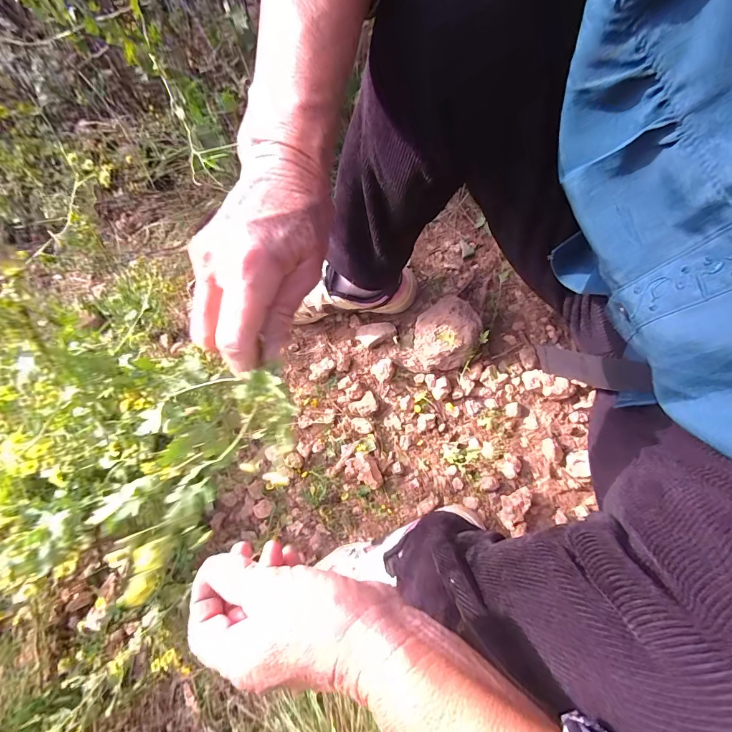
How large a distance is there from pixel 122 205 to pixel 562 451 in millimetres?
892

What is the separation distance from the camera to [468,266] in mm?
606

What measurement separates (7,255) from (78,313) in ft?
0.957

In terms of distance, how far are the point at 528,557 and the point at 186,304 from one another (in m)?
0.653

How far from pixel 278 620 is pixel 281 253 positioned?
178 millimetres

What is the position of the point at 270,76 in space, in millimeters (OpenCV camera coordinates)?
(-54, -162, 213)

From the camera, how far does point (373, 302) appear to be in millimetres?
546

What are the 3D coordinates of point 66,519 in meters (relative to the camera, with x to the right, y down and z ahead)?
(-0.237, 0.122, 0.310)

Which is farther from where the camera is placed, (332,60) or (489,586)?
(489,586)

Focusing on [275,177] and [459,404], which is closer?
[275,177]

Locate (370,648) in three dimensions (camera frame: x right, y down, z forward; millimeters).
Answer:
(2, 124, 173)

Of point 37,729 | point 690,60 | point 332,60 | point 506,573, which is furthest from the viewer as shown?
point 37,729

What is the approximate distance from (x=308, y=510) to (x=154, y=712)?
0.315m

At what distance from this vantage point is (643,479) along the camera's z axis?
0.228 m

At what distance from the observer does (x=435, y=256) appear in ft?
2.037

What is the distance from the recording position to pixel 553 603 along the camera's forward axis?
208 mm

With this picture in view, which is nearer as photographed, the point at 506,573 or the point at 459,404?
the point at 506,573

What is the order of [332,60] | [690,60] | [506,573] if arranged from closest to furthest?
[690,60], [332,60], [506,573]

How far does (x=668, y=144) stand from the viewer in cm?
18.5

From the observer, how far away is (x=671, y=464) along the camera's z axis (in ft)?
0.751

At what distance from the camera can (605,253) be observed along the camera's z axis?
240mm

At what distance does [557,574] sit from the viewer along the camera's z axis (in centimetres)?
21.4

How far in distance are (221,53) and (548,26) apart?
0.361 meters
